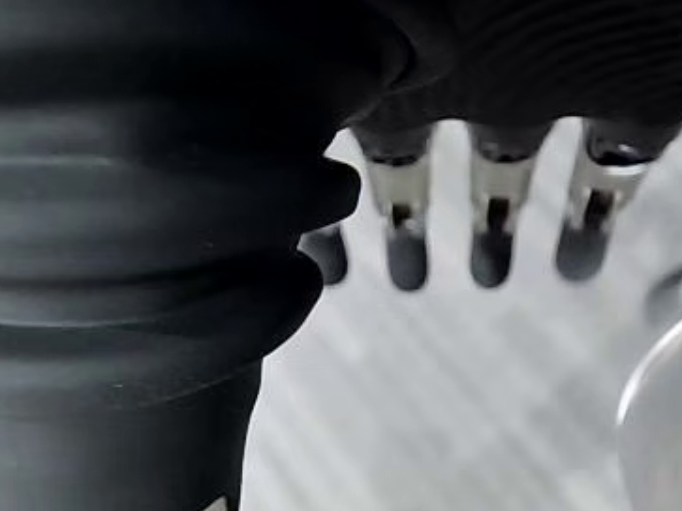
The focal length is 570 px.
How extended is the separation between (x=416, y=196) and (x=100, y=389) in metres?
0.105

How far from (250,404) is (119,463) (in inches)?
0.74

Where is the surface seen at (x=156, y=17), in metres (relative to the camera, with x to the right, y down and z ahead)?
(-0.014, -0.018, 0.049)

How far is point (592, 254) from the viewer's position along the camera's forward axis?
17.1cm

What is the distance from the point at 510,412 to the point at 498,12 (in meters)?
0.555

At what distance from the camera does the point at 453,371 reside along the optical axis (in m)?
0.605

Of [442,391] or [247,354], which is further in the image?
[442,391]

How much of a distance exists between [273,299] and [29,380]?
0.025 metres

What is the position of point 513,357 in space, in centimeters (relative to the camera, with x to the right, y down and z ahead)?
(18.3, 10.8, 57.8)

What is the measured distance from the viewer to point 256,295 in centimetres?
6.7

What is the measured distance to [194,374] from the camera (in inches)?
2.45

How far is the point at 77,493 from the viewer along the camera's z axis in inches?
2.54

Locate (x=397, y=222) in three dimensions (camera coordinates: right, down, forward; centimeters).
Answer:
(1.6, -0.9, 15.9)

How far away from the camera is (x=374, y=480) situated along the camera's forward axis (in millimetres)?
621

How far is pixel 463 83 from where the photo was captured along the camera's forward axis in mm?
92

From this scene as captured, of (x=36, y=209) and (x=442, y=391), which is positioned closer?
(x=36, y=209)

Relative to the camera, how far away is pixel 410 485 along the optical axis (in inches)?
23.74

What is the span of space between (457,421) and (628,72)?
0.556 meters

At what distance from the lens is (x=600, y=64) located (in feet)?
0.277

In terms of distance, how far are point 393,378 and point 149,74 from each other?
1.987ft

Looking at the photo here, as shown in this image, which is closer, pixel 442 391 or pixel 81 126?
pixel 81 126
